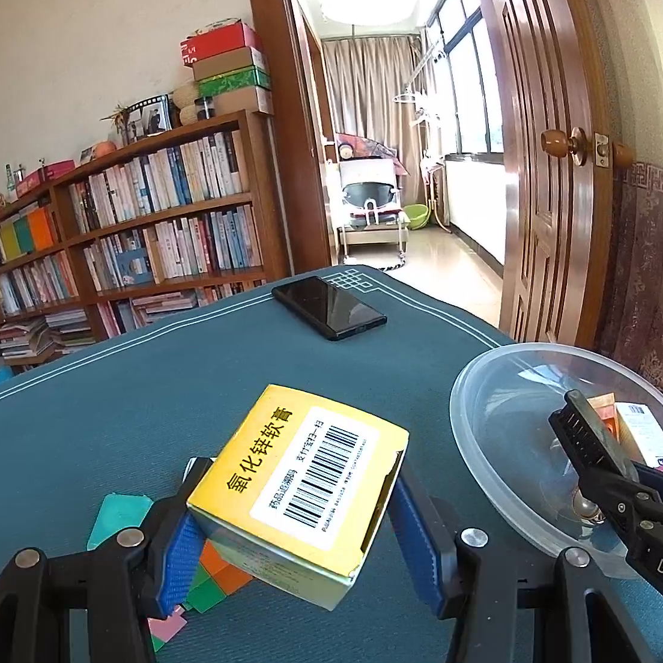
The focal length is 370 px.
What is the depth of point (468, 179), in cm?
327.5
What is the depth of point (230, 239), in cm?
114.9
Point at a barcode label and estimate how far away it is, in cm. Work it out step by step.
Pixel: (305, 499)
Endpoints: (281, 459), (354, 491)
Size in the image = sqrt((354 - 281)^2 + (491 - 459)^2) = 80 px
Actual size: about 1.9 cm
Depth = focal length * actual size / size in the image = 370 * 1.9 / 80 = 8.8 cm
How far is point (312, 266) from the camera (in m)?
1.325
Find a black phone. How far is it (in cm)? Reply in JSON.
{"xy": [322, 304], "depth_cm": 44.4}
